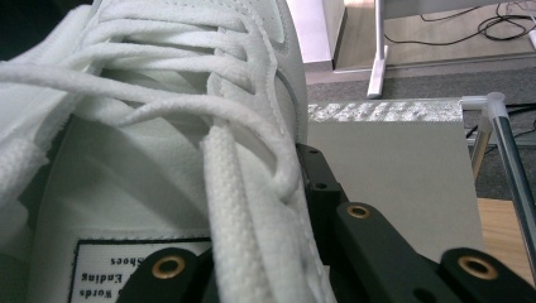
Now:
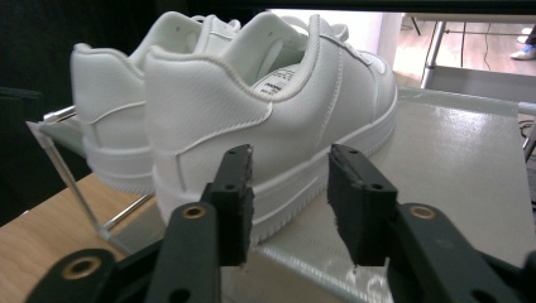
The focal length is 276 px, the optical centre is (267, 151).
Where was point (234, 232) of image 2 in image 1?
on the gripper
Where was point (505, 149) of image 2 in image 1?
[453, 183]
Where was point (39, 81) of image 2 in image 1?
out of view
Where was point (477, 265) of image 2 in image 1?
on the gripper
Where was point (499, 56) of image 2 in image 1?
out of view
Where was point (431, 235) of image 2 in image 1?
on the gripper
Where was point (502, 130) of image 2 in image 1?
[448, 150]
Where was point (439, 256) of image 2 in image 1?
on the gripper
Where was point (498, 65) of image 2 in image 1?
out of view
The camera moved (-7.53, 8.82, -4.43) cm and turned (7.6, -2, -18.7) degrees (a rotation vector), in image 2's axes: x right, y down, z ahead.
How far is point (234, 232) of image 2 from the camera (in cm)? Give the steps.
In image 1: it moves with the camera, so can't triangulate
Depth ~ 7.1 cm
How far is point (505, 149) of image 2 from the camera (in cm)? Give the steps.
In image 1: (453, 183)
Lens distortion: small
With the camera's turn undone = (453, 183) rotated by (-7.6, 2, 18.7) degrees = (447, 286)
Parallax in y = 286 - 149 = 137 px
Pixels from centre = 286 - 151 = 135 px
Depth = (focal length * move down - pixels from centre * move ahead) / parallax = (276 * 8.82 - 135 * (-4.43)) / 137 = (2434.32 - (-598.05)) / 137 = 3032.37 / 137 = 22.1 cm
